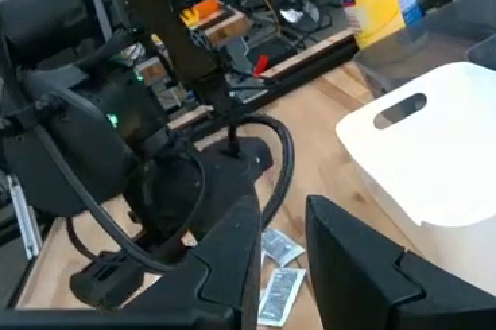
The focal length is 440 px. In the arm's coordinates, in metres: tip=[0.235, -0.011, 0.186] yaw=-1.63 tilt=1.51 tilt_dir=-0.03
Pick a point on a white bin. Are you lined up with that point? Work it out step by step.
White bin: at (481, 167)
Where the gripper would land if lowered vertically: below the image
Error right in the image ≈ 0.118 m
Error up in the image ≈ 0.257 m
Image right, in the arm's axes = (cos(yaw), sin(yaw)) = (cos(-1.63), sin(-1.63)) = (-0.059, -0.998)
Image up, in the arm's axes = (-sin(yaw), cos(yaw)) = (0.998, -0.059)
Move = error right × image right + error up × image up = 0.118 × (-0.059, -0.998) + 0.257 × (0.998, -0.059) = (0.250, -0.133) m
New position = tip + move = (0.235, -0.011) + (0.250, -0.133) = (0.485, -0.144) m
Length of the move = √(0.250² + (-0.133)²) = 0.283 m
Lined up (within 0.02 m)? 0.283 ≥ 0.02, so no
